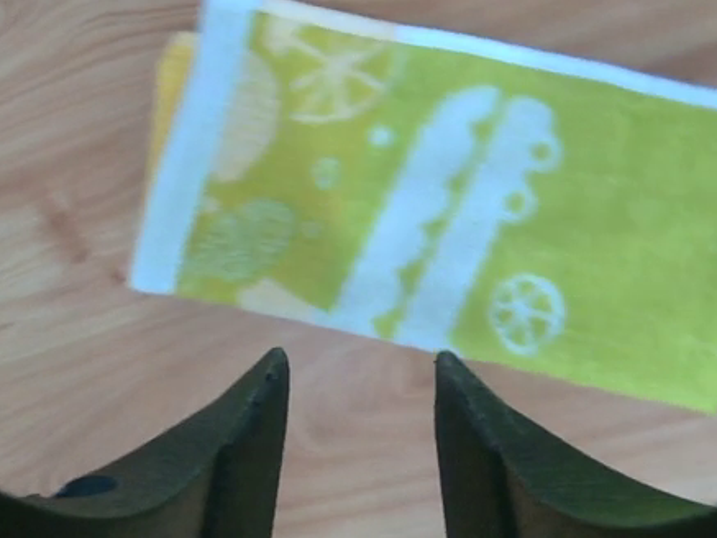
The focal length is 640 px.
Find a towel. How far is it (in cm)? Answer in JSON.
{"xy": [568, 217], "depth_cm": 25.0}
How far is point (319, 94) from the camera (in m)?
0.252
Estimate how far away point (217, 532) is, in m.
0.081
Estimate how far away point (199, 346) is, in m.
0.291
